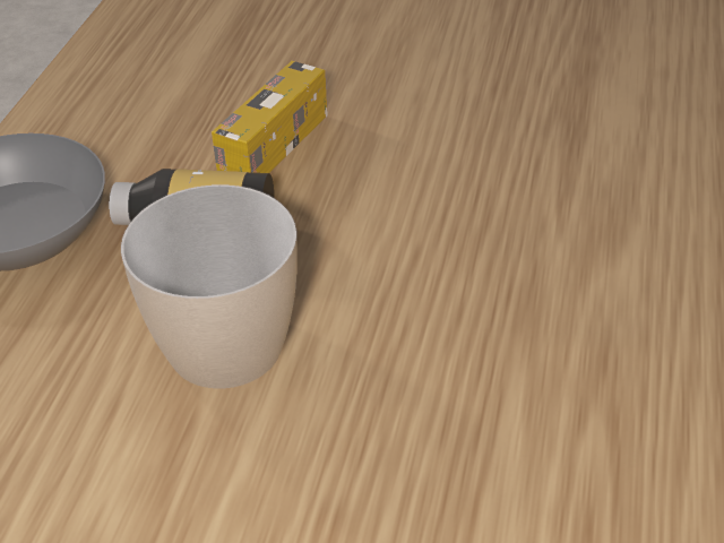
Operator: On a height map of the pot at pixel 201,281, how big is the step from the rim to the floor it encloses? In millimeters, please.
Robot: 88 mm
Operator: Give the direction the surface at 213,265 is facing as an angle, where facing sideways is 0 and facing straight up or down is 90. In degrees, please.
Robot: 12°
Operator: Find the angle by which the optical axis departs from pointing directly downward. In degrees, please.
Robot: 48°
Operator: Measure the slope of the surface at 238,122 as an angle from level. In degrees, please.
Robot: 0°
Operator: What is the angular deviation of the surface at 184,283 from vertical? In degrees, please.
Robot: 13°
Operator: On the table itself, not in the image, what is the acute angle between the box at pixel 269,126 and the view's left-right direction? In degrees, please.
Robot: 61°
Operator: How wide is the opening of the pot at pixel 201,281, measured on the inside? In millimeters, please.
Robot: 98 mm
